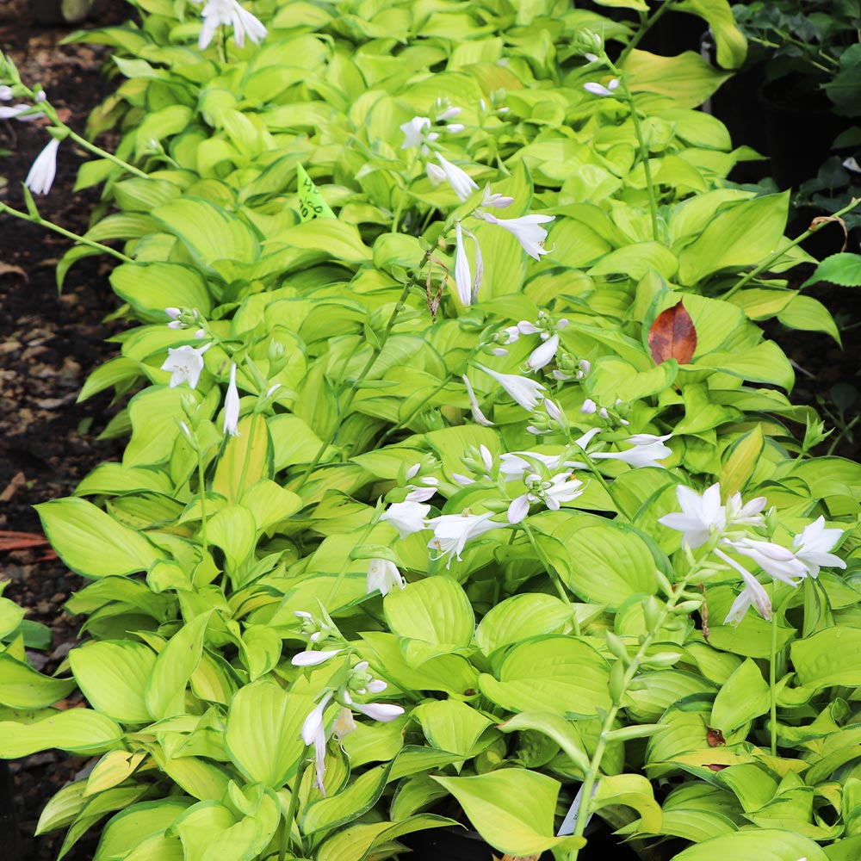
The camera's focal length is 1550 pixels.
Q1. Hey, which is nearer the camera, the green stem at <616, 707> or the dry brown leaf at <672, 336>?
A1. I'd say the green stem.

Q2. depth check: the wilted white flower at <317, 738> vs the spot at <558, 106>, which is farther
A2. The spot at <558, 106>, I'd say.

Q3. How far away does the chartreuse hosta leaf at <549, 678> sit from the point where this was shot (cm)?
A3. About 130.5 cm from the camera.

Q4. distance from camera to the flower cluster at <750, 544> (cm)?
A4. 114.5 cm from the camera.

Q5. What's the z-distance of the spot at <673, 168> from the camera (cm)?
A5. Roughly 203.0 cm.

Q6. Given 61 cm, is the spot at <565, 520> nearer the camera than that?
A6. no

